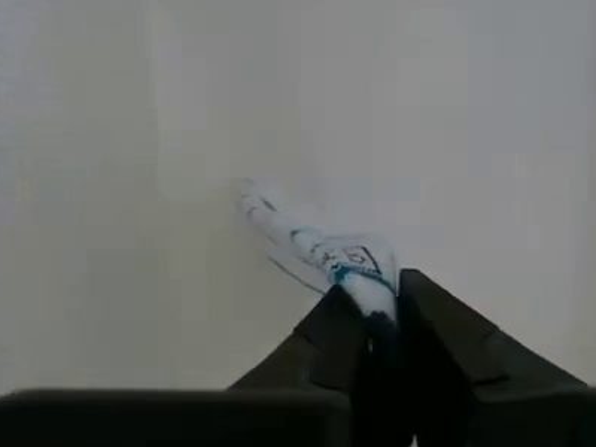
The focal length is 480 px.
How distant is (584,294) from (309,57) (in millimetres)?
195

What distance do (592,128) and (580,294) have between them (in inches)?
3.54

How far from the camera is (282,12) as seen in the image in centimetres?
21.8

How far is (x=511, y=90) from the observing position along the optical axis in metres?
0.227

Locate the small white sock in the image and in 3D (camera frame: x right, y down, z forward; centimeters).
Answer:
(367, 294), at (1.3, 1.3, 8.8)

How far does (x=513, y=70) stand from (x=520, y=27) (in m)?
0.020

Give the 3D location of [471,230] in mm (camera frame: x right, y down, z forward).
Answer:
(91, 3, 247)

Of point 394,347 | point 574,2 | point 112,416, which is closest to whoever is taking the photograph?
point 112,416

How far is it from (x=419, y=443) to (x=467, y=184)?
178 millimetres

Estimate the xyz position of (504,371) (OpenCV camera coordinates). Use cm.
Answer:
(2.7, 1.9, 6.1)

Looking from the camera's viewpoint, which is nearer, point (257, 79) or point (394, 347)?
point (394, 347)

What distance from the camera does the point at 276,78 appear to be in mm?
225

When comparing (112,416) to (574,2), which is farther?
(574,2)

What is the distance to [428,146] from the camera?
9.28 inches

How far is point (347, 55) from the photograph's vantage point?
0.731 ft

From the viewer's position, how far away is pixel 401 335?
8.8cm

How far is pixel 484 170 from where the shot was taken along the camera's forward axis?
0.783ft

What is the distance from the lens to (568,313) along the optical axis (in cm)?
25.7
